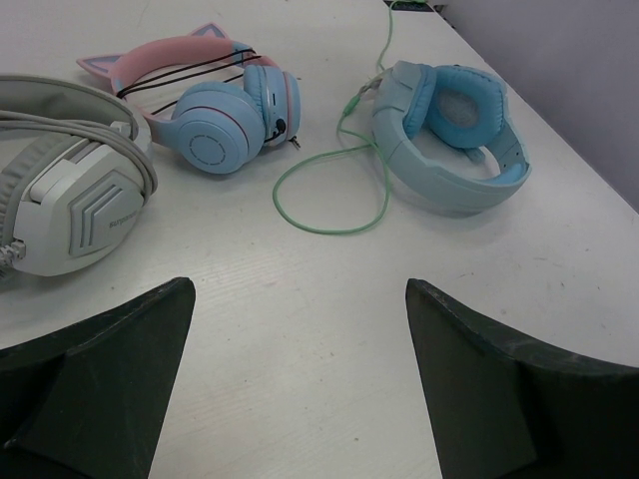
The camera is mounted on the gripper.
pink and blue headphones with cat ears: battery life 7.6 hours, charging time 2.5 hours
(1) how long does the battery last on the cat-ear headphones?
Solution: 7.6 hours
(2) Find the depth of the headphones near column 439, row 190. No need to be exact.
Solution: about 41 cm
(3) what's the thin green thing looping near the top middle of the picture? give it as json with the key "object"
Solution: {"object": "cable"}
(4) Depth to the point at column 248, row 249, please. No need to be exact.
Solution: about 36 cm
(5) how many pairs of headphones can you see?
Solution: there are three pairs of headphones.
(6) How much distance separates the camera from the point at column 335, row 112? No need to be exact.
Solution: about 50 cm
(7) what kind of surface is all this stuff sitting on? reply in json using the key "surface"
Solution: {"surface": "pale tabletop"}
